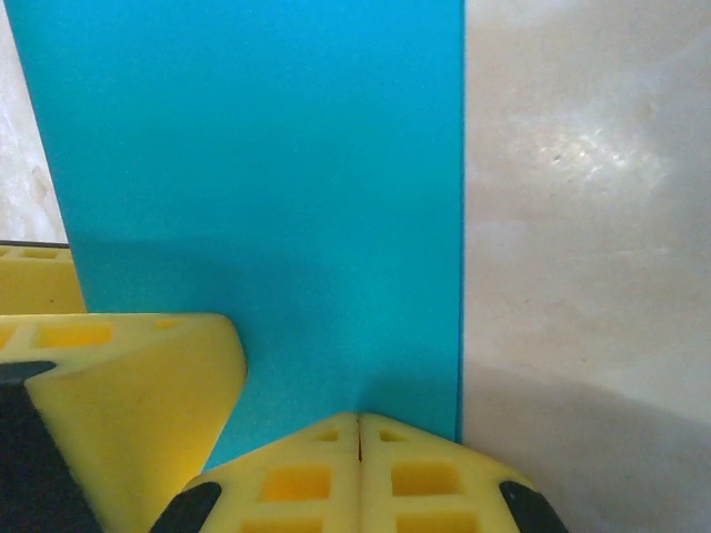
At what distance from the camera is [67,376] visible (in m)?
0.05

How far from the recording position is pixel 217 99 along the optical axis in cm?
7.9

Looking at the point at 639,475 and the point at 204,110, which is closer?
the point at 639,475

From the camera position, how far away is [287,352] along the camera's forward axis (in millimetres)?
92

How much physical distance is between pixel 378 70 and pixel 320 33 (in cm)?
1.2

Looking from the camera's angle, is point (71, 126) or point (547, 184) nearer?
point (547, 184)

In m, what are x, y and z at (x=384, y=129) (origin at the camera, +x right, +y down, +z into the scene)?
(0.005, -0.022, 0.069)

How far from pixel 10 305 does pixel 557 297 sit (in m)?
0.12

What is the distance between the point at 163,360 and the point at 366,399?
0.04 metres

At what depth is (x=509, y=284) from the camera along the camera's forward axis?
0.214 ft

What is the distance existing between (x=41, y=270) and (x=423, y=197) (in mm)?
97

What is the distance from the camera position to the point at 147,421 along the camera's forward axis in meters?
0.07

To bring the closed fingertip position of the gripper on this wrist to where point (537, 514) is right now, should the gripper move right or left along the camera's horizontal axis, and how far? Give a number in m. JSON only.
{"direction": "right", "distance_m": 0.023}

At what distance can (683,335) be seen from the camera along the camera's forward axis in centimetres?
5.3

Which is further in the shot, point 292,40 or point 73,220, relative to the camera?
point 73,220

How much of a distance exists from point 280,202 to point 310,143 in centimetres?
1.3

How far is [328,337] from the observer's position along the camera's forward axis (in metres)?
0.09

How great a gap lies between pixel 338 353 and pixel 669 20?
70 mm

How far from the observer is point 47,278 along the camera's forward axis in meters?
0.11

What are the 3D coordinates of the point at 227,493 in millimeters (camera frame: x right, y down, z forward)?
(-18, 32, 61)

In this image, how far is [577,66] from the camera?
0.172ft

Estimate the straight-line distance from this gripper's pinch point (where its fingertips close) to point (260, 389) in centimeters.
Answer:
2.4

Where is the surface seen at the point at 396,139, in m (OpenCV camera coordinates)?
(0.006, -0.021, 0.069)

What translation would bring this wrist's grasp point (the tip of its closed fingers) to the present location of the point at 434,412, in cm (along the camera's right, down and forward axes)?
(1.4, -1.0, -1.4)

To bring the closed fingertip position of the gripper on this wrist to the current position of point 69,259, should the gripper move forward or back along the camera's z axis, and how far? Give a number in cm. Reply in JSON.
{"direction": "forward", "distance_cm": 1.9}
